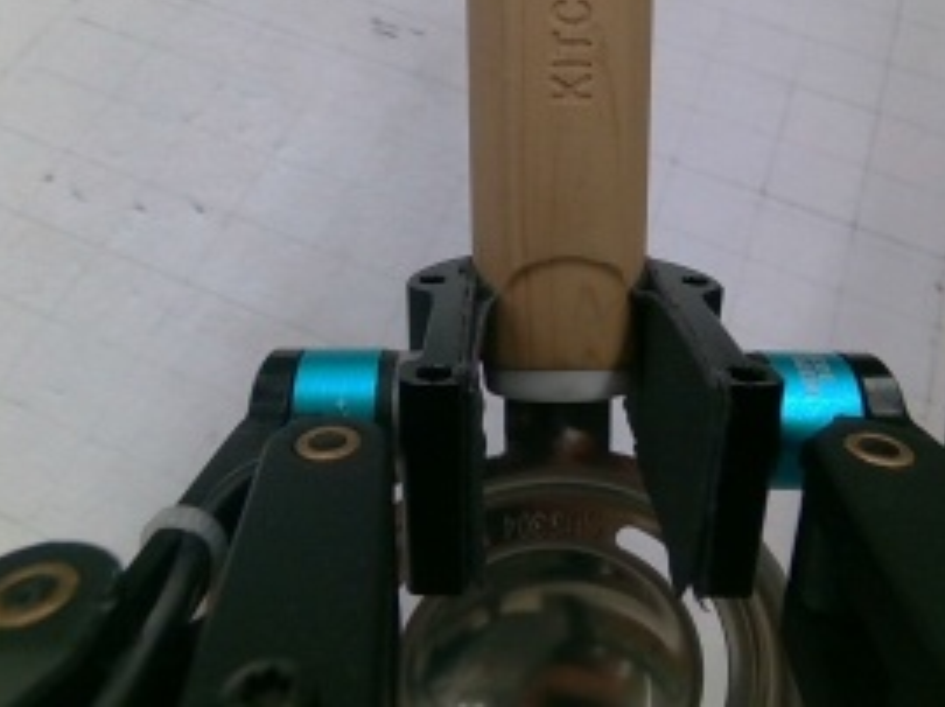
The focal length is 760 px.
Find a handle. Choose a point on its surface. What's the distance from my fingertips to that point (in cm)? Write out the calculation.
Where the fingertips would meet: pixel (547, 337), depth ~ 11.4 cm
Handle: pixel (558, 92), depth ~ 9.3 cm
Ahead = object depth - fingertip depth = 9.3 - 11.4 = -2.1 cm
Right of the fingertips ~ 0.0 cm
Down from the fingertips ~ -3.1 cm
Total distance = sqrt(ahead**2 + right**2 + down**2) = sqrt((-2.1)**2 + 0.0**2 + (-3.1)**2) = 3.7 cm
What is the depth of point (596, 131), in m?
0.09
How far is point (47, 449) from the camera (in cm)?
15.8
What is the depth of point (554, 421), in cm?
10.0
